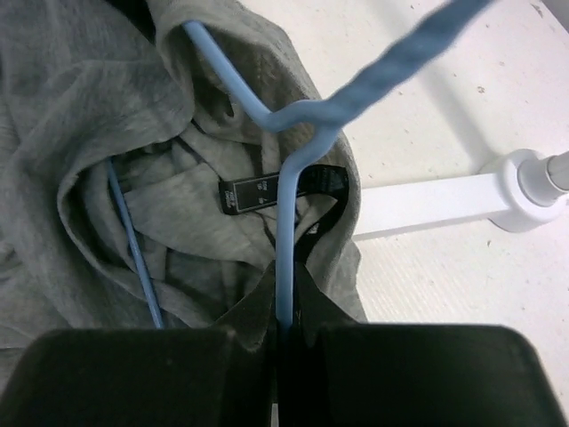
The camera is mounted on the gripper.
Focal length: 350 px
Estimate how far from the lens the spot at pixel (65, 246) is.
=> The depth is 6.2 inches.
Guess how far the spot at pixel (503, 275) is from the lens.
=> That's 9.5 inches.
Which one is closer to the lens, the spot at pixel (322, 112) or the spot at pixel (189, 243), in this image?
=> Looks like the spot at pixel (322, 112).
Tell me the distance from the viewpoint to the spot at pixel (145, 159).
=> Approximately 6.8 inches.
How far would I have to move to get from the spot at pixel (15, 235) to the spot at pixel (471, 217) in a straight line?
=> I get 10.3 inches.
